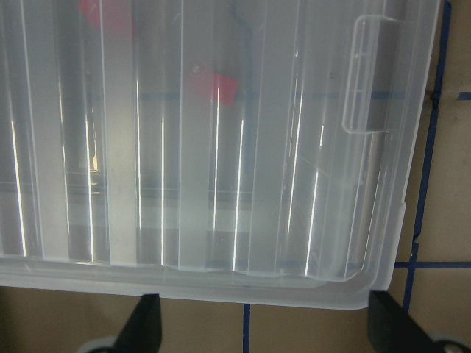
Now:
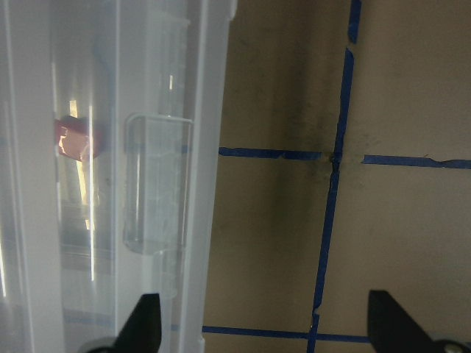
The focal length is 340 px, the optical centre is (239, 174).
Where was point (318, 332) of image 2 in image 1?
[417, 260]
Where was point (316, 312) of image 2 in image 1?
[416, 241]
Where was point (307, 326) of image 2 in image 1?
[408, 255]
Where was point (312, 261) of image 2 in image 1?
[413, 193]
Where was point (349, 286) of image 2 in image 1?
[445, 214]
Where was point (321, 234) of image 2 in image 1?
[421, 167]
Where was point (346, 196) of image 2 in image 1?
[444, 130]
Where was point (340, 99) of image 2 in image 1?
[439, 43]
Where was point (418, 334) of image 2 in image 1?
on the gripper
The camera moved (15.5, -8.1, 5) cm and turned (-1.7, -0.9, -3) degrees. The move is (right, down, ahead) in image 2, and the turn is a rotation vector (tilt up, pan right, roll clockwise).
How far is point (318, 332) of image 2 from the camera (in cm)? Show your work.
Match in image 1: (417, 260)
Lens distortion: small
With the camera's turn undone = (417, 260) rotated by (1.7, 0.9, 3) degrees = (418, 259)
Parallax in x = 418 - 318 = 100 px
Pixels from centre = 418 - 239 = 179 px
Depth = (focal length × move right - pixels from centre × move ahead) / parallax = (340 × 15.5 - 179 × 5) / 100 = (5270 - 895) / 100 = 4375 / 100 = 43.8 cm
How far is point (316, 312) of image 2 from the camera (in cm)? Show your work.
Match in image 1: (416, 241)
Lens distortion: small
With the camera's turn undone = (416, 241) rotated by (1.7, 0.9, 3) degrees = (418, 240)
Parallax in x = 418 - 316 = 102 px
Pixels from centre = 418 - 239 = 179 px
Depth = (focal length × move right - pixels from centre × move ahead) / parallax = (340 × 15.5 - 179 × 5) / 102 = (5270 - 895) / 102 = 4375 / 102 = 42.9 cm
